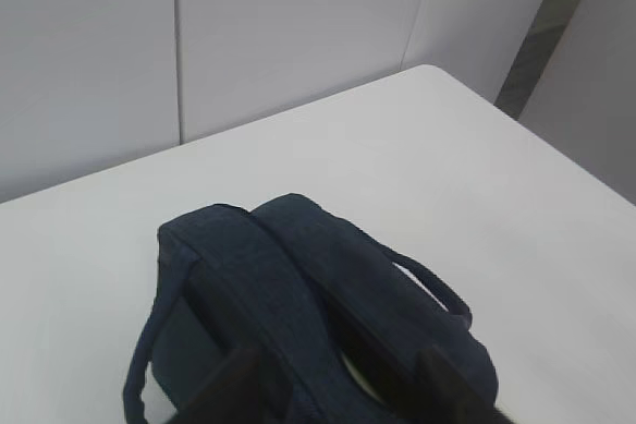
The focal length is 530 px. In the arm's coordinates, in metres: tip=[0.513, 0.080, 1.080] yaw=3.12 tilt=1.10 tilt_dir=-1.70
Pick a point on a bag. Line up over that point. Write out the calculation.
Bag: pixel (307, 295)
Spot straight below the gripper: below the picture
Offset right in the picture ≈ 0.013 m
Offset up in the picture ≈ 0.131 m
Picture right, in the arm's axes = (cos(yaw), sin(yaw)) = (cos(3.12), sin(3.12)) = (-1.000, 0.022)
Picture up, in the arm's axes = (-sin(yaw), cos(yaw)) = (-0.022, -1.000)
Move = offset right · picture right + offset up · picture up = 0.013 · (-1.000, 0.022) + 0.131 · (-0.022, -1.000) = (-0.016, -0.131) m
Target = tip + move = (0.513, 0.080) + (-0.016, -0.131) = (0.497, -0.051) m
Distance to move = √((-0.016)² + (-0.131)²) = 0.132 m
Lined up before the move (within 0.02 m)? 0.132 ≥ 0.02, so no
